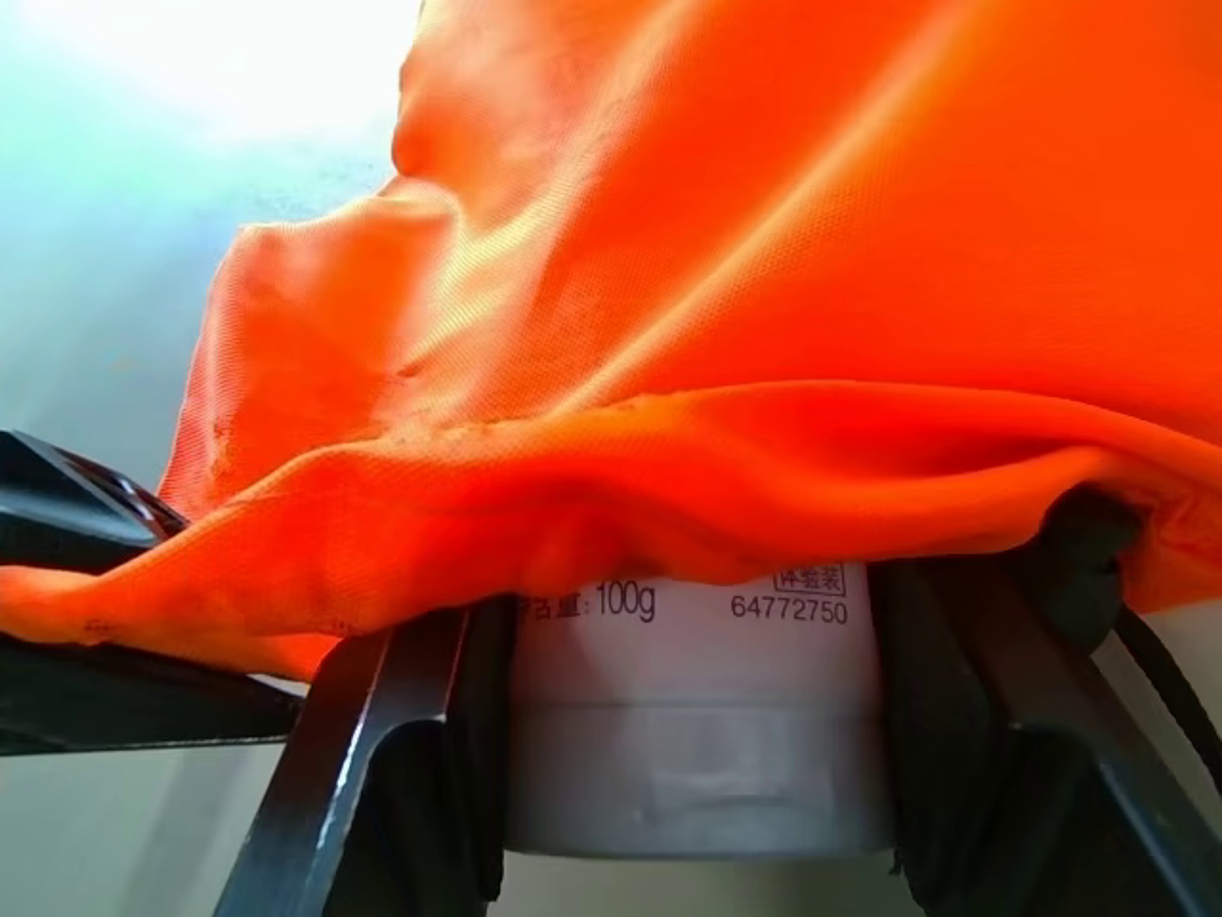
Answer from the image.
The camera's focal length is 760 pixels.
Guess the length of the white tube. (Unit: centimetres)

about 4cm

How much is the width of the white tube in centimetres?

about 2cm

What depth would a depth sensor at the camera report for the white tube in centimetres?

about 7cm

